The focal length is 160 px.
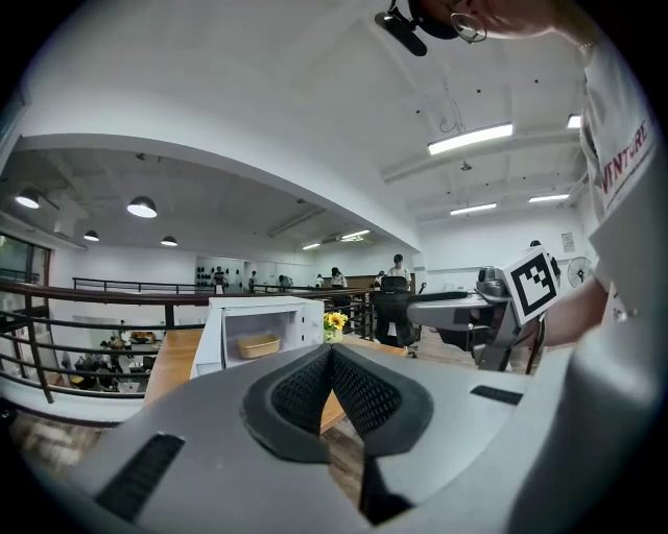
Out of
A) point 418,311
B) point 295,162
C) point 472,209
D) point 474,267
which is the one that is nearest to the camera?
point 418,311

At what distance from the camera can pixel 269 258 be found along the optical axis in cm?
624.0

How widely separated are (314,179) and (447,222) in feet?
15.92

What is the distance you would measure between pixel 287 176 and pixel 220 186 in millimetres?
3017

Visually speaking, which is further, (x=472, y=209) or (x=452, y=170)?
(x=472, y=209)

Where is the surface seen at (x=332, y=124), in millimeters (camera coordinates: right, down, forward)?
(-10, -2336, 2054)

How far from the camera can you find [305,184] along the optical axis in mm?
1651

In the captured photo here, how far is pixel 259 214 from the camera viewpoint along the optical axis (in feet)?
15.86

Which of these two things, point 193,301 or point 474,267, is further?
point 474,267

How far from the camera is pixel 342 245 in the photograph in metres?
6.46

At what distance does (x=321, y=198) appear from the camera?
187.1 centimetres

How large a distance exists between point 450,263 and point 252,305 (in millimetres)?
5674

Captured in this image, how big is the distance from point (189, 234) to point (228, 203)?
196.4 cm

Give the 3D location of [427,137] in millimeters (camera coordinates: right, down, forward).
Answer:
(1685, -2331, 2085)

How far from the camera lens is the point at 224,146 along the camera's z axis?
1.02 metres

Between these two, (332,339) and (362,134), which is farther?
(362,134)

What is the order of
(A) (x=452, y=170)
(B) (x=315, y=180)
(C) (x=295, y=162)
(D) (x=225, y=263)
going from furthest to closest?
(D) (x=225, y=263) → (A) (x=452, y=170) → (B) (x=315, y=180) → (C) (x=295, y=162)

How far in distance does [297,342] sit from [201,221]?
6287 millimetres

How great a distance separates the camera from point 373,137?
2.29m

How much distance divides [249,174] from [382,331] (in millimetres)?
2256

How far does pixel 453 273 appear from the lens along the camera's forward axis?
14.490ft

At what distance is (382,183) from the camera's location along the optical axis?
3243mm

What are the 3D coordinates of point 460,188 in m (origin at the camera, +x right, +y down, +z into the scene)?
(3.337, -2.070, 3.197)
